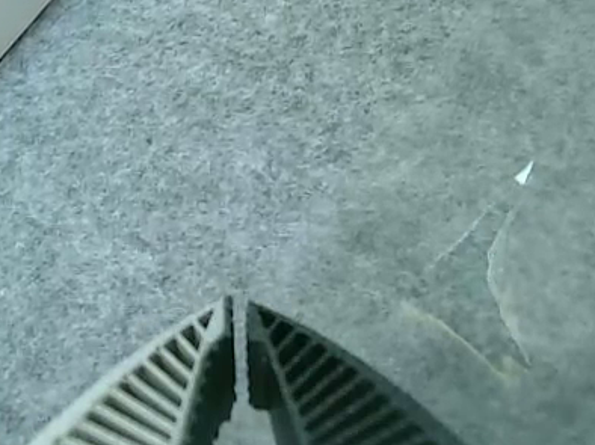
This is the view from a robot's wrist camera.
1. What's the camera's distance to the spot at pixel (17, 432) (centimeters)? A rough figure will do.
19 centimeters
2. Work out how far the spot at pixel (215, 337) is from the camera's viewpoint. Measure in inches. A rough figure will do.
5 inches
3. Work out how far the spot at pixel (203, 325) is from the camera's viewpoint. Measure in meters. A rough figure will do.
0.13 meters
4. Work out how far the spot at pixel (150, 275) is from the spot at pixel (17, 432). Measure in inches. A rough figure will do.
2 inches
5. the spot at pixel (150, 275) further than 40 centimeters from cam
No
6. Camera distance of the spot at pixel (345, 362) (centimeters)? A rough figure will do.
11 centimeters
